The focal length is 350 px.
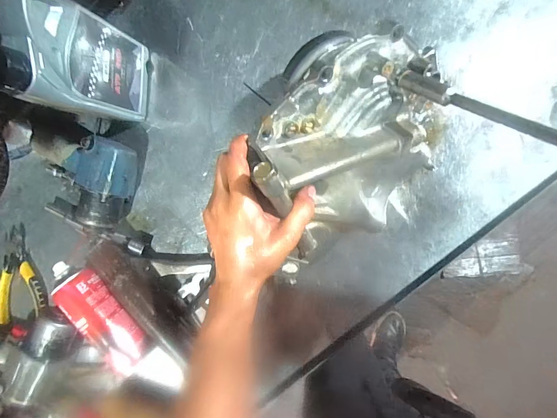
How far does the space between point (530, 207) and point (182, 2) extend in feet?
4.235

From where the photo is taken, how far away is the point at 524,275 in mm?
1278

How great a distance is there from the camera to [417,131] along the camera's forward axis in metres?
0.355

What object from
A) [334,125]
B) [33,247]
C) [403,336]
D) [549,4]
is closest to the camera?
[334,125]

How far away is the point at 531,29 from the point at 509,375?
1.260m

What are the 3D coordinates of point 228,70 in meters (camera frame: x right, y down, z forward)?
(-0.077, -0.209, 0.518)

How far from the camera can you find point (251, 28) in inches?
20.28

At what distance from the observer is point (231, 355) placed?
13.59 inches

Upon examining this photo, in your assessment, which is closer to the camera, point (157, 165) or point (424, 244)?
point (424, 244)

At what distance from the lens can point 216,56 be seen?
0.518m

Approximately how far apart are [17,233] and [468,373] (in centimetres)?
143.5

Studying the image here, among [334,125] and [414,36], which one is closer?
[334,125]

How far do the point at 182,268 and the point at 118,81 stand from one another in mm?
293

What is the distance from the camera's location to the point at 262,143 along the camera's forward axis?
342 mm

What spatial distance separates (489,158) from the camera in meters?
0.476

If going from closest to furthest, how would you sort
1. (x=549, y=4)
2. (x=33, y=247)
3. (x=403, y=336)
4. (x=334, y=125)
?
(x=334, y=125) → (x=549, y=4) → (x=33, y=247) → (x=403, y=336)

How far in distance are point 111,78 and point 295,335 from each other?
1.453ft

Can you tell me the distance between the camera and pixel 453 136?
1.596 feet

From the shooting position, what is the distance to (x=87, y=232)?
557mm

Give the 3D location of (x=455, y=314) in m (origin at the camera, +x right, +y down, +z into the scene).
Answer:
(0.629, 0.377, 1.273)

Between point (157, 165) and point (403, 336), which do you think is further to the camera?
point (403, 336)

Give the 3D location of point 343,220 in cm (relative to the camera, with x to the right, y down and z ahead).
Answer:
(7.2, 1.3, 39.0)

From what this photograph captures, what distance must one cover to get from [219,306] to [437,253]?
0.995 ft
